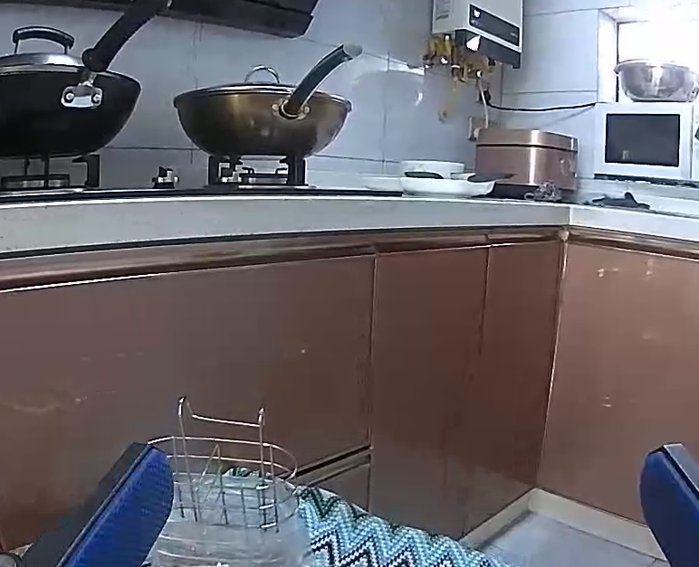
Q1. what is distance of the spot at (697, 205) to the camera
(in m)
A1. 1.38 m

Q2. Find the depth of the spot at (329, 21). (in m)
A2. 1.35 m

Q3. is the spot at (527, 125) nearer to camera compared to the spot at (679, 335)
Write 1 for yes and 0 for no.
A3. 0

Q4. Which is closest to the camera between the spot at (24, 86) and the spot at (550, 382)?
A4. the spot at (24, 86)

Q5. Check: the spot at (475, 94) nearer than 2.6 m to camera? Write 1 for yes and 0 for no.
A5. 1

Q6. How far is the spot at (697, 205) from the spot at (550, 382)? (in m)
A6. 0.72 m

Q7. How long would a straight line from the spot at (475, 94) to the spot at (329, 21) be? (in m)
A7. 0.65 m

